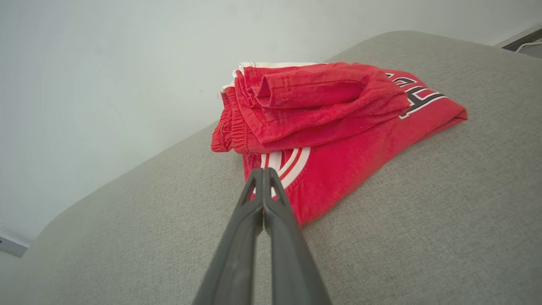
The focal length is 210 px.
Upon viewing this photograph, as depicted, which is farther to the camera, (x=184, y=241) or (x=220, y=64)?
(x=220, y=64)

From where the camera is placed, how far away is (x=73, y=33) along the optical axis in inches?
17.71

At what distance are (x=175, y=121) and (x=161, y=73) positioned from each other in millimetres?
138

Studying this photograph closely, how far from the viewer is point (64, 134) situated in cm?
58.3

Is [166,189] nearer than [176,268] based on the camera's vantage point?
No

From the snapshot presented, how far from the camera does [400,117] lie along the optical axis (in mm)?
186

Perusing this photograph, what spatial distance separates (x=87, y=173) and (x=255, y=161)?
720 millimetres

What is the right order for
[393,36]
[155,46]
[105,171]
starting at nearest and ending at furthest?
[393,36]
[155,46]
[105,171]

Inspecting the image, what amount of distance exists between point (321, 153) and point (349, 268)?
9.6 centimetres

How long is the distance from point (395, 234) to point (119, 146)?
0.736 metres

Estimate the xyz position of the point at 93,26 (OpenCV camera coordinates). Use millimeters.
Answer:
(-398, -287, 451)

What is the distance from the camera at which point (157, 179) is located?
36.1cm

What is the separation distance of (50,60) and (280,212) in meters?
0.706

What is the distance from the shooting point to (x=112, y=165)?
66.5 cm

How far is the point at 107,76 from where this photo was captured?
20.28 inches

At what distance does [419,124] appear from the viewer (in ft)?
0.594

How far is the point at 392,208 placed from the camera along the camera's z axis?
0.163 metres

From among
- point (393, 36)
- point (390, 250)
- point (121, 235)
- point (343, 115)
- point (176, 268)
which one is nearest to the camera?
point (390, 250)

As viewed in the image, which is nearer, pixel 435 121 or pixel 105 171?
pixel 435 121

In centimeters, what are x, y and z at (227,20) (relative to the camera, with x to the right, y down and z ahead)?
(-9.9, -31.5, 49.1)

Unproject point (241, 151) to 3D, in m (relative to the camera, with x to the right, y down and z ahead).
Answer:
(-0.030, -0.001, 0.219)

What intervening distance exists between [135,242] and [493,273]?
0.347 metres

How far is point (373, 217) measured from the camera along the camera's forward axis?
0.165 m
